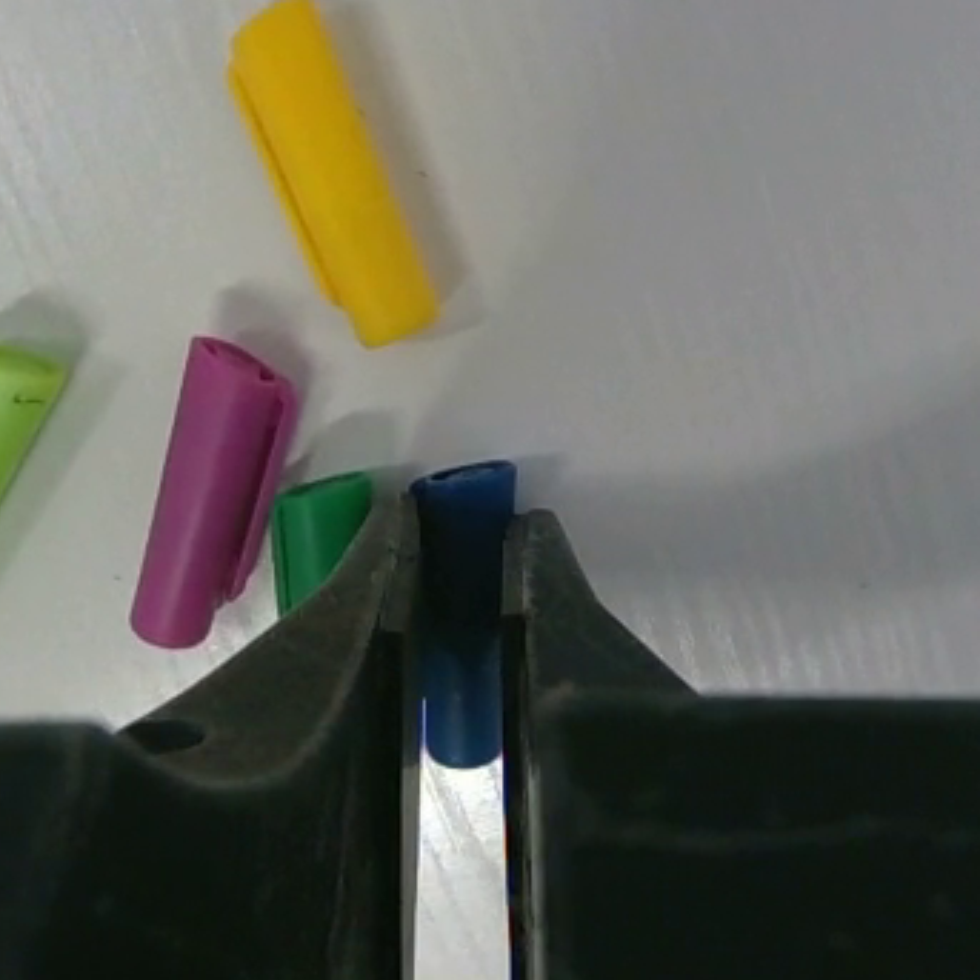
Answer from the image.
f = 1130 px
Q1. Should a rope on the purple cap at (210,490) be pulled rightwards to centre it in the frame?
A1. yes

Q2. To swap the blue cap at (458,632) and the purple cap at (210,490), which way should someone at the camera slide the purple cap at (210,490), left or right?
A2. right

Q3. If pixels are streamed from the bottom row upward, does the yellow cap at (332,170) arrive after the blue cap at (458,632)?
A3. yes

